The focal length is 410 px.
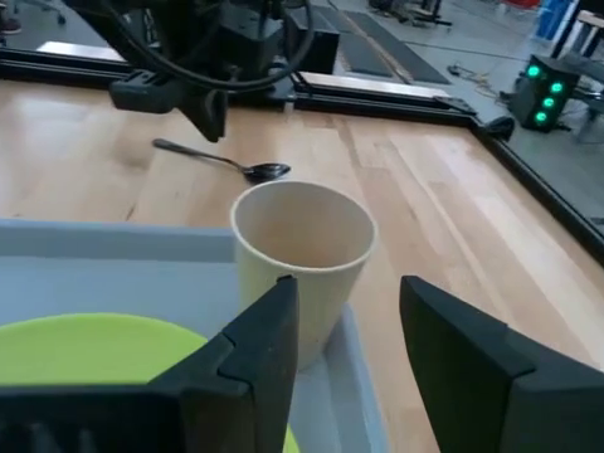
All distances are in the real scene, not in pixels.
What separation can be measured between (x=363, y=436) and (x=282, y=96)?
50.7cm

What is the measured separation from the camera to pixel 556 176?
8.512 feet

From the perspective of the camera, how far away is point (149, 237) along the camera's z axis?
33.1cm

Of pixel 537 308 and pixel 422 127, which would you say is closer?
pixel 537 308

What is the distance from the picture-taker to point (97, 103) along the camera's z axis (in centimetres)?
55.7

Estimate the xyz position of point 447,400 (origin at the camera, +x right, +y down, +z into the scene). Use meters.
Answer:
(0.028, 0.034, 0.078)

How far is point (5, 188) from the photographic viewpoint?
385mm

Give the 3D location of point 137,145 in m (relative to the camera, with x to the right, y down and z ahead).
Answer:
(-0.192, -0.095, 0.484)

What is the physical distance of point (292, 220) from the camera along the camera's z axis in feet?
0.876

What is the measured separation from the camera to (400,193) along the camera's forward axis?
0.485 m

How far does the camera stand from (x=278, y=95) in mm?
619

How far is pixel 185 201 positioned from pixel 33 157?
172 millimetres

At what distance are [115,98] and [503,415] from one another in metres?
0.357

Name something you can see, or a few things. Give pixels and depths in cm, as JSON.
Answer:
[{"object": "cup", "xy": [302, 257], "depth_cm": 28.0}]

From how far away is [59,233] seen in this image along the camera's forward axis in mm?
320

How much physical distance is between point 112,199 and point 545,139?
3480 millimetres

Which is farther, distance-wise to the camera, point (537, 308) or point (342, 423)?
point (537, 308)

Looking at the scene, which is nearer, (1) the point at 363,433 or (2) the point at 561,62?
(1) the point at 363,433
